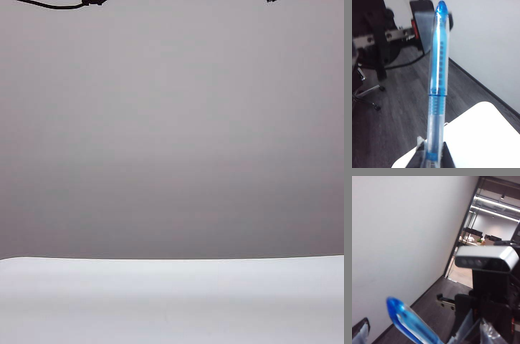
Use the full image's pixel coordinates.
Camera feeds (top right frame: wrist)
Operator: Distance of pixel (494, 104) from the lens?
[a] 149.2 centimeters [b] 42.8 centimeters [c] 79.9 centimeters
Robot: a
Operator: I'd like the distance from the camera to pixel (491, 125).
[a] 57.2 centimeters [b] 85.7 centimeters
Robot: a
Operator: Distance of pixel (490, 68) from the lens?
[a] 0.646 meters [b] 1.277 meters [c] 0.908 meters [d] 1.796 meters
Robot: b
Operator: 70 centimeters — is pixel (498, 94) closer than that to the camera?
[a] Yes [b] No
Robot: b
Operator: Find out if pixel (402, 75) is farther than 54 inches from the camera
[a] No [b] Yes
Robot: b
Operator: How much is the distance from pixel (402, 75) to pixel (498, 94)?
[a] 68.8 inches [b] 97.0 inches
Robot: a
